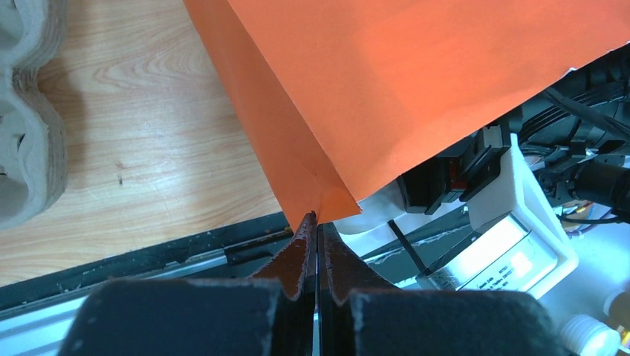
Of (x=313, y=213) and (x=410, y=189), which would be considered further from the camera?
(x=410, y=189)

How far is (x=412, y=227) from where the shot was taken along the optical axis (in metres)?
0.43

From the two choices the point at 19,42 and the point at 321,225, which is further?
the point at 19,42

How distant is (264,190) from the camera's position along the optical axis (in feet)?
1.16

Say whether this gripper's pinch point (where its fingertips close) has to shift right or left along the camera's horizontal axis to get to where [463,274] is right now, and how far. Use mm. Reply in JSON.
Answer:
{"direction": "right", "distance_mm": 56}

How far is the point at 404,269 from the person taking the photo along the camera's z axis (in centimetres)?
44.2

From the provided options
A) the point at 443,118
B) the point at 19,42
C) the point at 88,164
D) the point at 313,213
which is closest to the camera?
the point at 443,118

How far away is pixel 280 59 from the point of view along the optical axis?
0.420ft

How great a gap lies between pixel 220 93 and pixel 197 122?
0.04m

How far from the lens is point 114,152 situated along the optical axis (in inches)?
11.61

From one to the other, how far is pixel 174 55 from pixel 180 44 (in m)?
0.01

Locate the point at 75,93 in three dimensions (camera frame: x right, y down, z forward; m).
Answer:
(-0.211, -0.076, 0.272)

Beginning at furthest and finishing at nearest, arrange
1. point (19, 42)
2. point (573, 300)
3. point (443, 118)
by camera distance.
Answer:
point (573, 300) > point (19, 42) > point (443, 118)

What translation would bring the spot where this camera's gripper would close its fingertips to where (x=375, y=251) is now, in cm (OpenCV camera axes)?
(7.3, 7.4, 27.1)

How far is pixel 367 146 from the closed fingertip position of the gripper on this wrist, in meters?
0.05

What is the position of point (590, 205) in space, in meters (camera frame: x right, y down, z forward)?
(0.480, 0.044, 0.565)

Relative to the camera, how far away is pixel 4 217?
0.720ft

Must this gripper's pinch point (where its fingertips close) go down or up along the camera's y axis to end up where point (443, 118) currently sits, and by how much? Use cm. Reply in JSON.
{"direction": "up", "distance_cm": 4.1}

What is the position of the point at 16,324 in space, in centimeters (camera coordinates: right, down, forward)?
(-29.3, 13.8, 30.7)

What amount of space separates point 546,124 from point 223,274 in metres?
0.33

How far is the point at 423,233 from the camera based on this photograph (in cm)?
44.6

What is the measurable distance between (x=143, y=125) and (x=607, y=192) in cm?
62.0

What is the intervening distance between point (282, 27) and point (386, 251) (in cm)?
35.0

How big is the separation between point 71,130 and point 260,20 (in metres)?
0.24

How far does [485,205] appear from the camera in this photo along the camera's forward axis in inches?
5.74

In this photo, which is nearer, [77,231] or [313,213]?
[313,213]

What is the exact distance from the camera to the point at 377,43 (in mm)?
128
